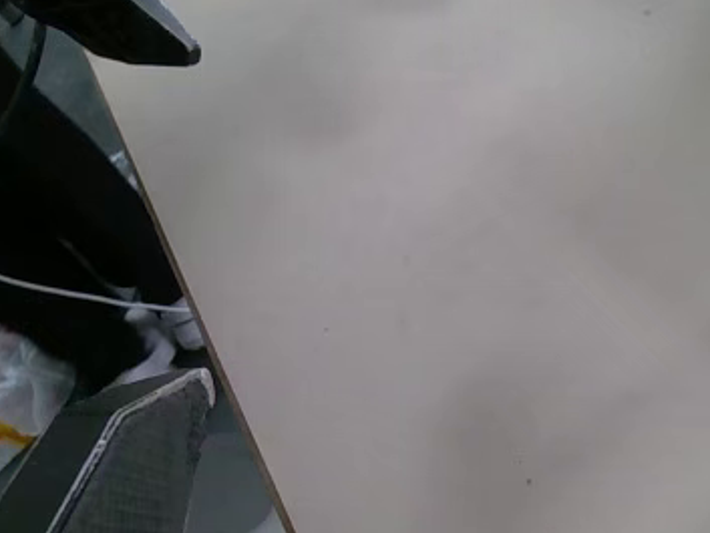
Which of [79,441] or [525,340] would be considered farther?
[525,340]

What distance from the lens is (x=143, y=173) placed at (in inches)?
13.89

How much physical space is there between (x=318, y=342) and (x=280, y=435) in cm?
3.1

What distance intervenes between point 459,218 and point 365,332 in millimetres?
46

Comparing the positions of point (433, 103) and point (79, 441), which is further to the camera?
point (433, 103)

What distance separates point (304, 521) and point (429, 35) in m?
0.187

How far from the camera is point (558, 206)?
8.91 inches

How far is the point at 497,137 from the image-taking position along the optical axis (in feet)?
0.840

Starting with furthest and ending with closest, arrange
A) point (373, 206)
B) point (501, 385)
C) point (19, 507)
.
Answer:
point (373, 206) → point (501, 385) → point (19, 507)

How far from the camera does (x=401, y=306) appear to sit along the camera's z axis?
0.775 ft

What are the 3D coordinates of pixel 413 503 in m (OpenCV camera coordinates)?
(0.015, 0.060, 0.194)

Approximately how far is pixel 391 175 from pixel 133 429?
20.1 centimetres

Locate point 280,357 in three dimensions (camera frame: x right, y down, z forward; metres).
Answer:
(-0.023, 0.029, 0.252)

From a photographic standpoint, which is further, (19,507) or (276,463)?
(276,463)

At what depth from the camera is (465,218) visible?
0.797 feet

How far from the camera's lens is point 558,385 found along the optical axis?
191 millimetres

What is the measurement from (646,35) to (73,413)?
0.734 ft

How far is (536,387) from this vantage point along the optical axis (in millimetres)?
194

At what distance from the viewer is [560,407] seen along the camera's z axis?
0.187 m

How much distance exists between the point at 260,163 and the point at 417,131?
70 millimetres

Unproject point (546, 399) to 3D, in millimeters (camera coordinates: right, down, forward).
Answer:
(47, 33, 190)

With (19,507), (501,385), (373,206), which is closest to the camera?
(19,507)

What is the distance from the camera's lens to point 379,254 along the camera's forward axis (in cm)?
25.4
